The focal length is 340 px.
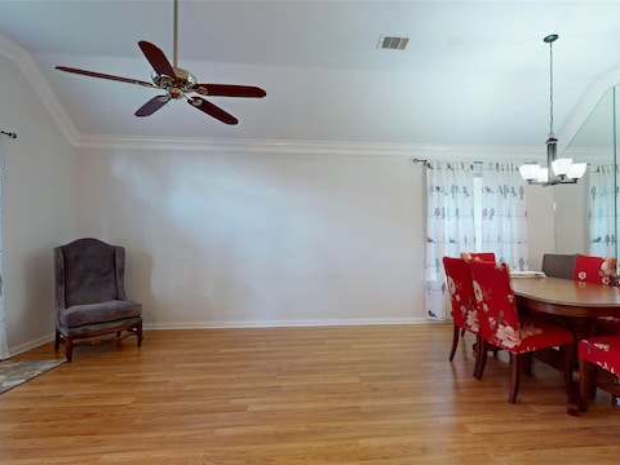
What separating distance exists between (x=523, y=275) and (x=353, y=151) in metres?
2.51

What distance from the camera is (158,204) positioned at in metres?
4.53

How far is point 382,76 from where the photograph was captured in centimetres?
356

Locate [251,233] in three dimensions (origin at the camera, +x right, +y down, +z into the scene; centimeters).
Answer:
(-73, 1, 451)

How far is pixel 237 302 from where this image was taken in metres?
4.48

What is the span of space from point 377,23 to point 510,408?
3.04 metres

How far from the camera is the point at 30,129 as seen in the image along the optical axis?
12.8 ft

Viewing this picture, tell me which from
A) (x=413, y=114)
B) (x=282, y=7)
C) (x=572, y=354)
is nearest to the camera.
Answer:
(x=572, y=354)

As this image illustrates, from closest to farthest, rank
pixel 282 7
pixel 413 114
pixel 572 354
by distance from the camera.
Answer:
pixel 572 354 → pixel 282 7 → pixel 413 114

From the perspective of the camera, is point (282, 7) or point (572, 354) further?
point (282, 7)

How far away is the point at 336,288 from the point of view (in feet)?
14.6

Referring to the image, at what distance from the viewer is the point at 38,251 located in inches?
158

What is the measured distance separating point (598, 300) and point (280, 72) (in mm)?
3355

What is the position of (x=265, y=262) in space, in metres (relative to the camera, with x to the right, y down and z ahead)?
(-0.55, 0.39, 4.50)

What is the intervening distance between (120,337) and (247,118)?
274 centimetres

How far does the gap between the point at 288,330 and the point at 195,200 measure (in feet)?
6.55

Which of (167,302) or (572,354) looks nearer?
(572,354)

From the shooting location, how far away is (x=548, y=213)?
14.4ft

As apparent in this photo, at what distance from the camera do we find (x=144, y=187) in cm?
454

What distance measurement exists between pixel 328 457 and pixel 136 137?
4.20m

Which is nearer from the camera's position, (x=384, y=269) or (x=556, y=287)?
(x=556, y=287)

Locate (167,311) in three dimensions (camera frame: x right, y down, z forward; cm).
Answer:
(-174, 99, 449)

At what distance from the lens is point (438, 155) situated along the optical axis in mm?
4428
